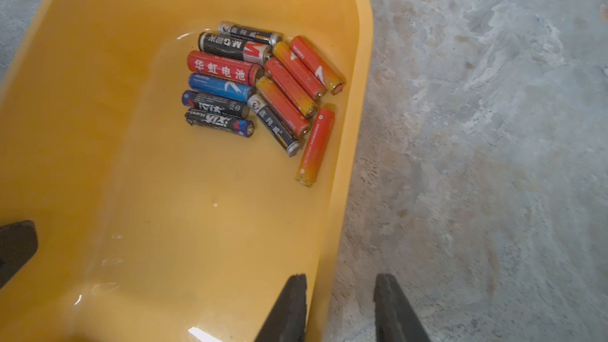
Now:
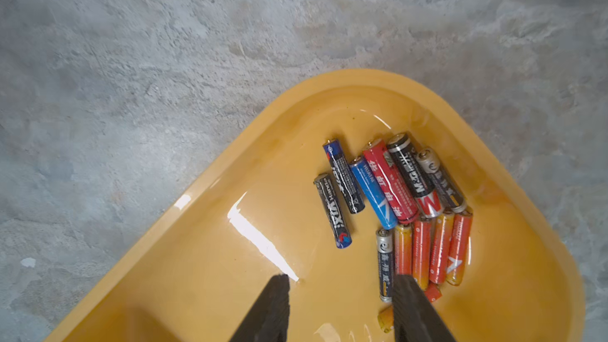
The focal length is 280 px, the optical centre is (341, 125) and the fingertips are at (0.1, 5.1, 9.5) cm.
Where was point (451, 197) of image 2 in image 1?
[258, 37]
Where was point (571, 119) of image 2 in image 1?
out of view
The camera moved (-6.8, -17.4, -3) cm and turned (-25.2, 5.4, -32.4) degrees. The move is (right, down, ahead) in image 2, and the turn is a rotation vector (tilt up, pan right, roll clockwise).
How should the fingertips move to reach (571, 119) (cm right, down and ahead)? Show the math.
Same point in image 1: out of view, so can't triangulate
Estimated depth ≈ 17.3 cm
Right of the camera = (x - centre x) * depth / focal length = (571 - 341) * 17.3 / 280 = 14.2 cm
Down from the camera = (y - centre y) * depth / focal length = (119 - 125) * 17.3 / 280 = -0.4 cm
From the fingertips = (right, down, depth) - fingertips = (14.2, -0.4, 17.3) - (0.1, 5.1, 9.5) = (14.1, -5.5, 7.8) cm
Between the fingers? no
